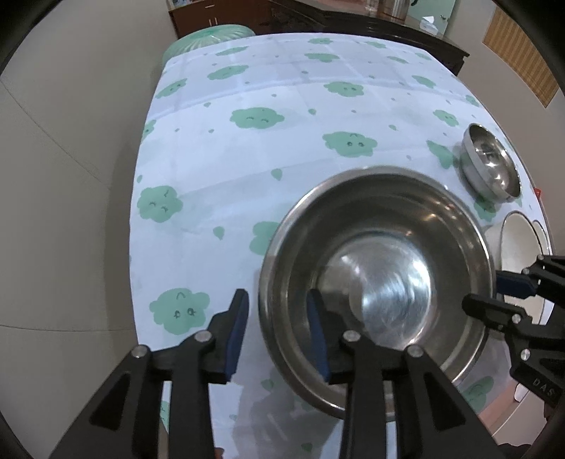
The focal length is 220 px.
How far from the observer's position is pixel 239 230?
8.15 inches

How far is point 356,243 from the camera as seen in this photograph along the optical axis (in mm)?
160

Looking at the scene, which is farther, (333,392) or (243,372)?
(243,372)

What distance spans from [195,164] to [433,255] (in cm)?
26.5

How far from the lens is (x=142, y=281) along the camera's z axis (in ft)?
0.65

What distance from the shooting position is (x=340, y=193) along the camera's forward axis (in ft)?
0.48

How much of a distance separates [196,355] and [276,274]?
0.254ft

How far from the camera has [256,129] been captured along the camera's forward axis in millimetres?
245

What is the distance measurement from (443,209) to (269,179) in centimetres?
17.0

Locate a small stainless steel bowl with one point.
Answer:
(491,168)

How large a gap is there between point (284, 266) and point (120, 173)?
708 millimetres

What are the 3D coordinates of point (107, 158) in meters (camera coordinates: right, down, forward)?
(-0.524, -0.259, 0.479)

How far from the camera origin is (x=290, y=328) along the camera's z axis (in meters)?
0.14

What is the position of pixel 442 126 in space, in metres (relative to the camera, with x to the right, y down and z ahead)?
(0.286, -0.198, 0.248)

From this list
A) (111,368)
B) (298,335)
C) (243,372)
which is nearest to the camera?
(298,335)

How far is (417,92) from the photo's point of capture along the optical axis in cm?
27.5

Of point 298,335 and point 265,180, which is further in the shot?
point 265,180

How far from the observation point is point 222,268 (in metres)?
0.20
